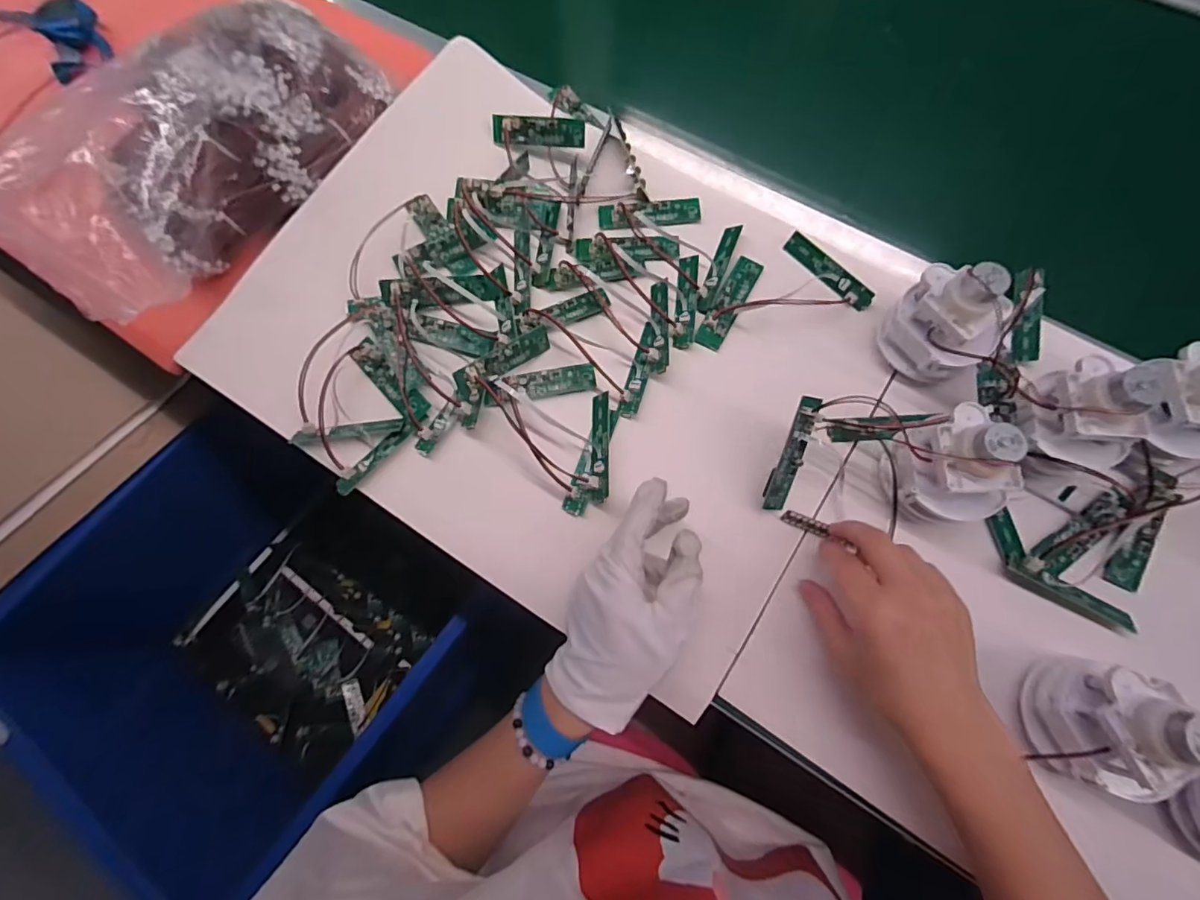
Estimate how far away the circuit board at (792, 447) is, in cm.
35.8
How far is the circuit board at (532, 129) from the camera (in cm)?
44.8
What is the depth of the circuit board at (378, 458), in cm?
38.7
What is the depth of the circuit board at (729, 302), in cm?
41.5
